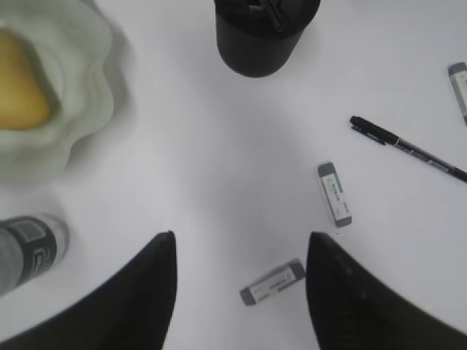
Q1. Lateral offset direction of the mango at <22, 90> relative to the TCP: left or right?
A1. Easy: left.

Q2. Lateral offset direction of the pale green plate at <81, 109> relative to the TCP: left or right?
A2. Easy: left.

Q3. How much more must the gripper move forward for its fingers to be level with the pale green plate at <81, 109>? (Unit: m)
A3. Still 0.217 m.

